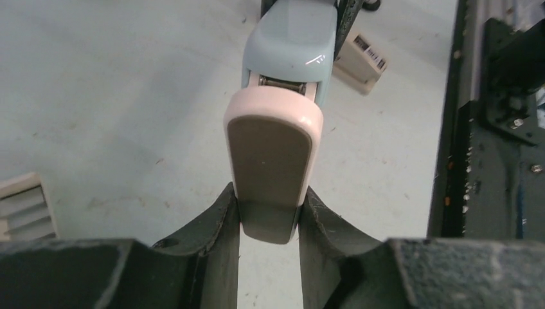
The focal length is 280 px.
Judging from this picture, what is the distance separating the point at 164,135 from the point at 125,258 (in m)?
0.22

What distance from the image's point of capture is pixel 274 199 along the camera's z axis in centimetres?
10.8

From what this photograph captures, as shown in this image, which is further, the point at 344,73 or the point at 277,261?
the point at 344,73

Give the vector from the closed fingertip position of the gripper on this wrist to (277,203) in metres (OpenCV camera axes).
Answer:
(0.003, 0.001, -0.040)

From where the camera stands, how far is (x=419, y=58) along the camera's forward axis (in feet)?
1.13

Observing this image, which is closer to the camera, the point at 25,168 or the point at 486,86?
the point at 25,168

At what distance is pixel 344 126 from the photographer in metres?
0.28

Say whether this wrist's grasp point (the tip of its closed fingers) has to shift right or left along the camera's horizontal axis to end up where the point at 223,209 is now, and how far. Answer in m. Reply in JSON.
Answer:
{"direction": "left", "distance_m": 0.017}

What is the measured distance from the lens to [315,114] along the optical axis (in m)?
0.08

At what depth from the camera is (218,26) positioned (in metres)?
0.30

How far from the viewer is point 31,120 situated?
219 mm

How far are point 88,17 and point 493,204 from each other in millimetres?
444

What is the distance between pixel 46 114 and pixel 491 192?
0.42m

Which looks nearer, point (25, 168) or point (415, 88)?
point (25, 168)

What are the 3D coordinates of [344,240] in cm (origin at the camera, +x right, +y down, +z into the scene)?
(1.9, 2.2, 7.3)

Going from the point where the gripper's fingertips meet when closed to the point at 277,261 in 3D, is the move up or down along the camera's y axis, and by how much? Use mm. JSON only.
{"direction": "down", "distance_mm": 65}

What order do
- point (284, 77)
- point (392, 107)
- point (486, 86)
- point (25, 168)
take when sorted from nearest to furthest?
point (284, 77), point (25, 168), point (392, 107), point (486, 86)

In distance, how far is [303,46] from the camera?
3.16 inches

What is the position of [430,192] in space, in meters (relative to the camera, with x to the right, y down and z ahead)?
(0.154, 0.036, 0.270)

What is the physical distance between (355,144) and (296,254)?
12.2cm

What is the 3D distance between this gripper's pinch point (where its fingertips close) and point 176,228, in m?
0.10

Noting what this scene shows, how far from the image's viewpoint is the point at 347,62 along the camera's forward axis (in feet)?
0.94

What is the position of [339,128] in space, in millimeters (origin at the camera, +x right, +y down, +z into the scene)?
(66, -27, 278)

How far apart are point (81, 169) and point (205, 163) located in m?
0.10

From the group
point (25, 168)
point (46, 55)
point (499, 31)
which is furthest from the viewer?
point (499, 31)

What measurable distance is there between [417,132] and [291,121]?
268 mm

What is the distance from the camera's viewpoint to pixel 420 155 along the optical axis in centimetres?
28.5
